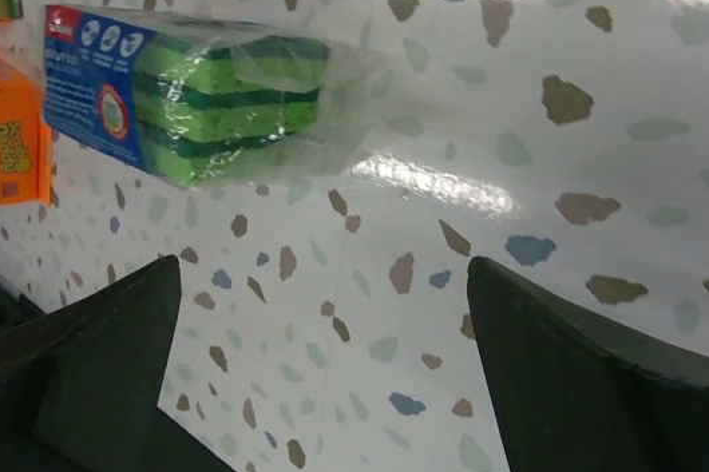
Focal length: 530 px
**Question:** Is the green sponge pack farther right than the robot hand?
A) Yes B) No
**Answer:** B

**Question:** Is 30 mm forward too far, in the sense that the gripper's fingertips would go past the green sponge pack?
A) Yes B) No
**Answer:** B

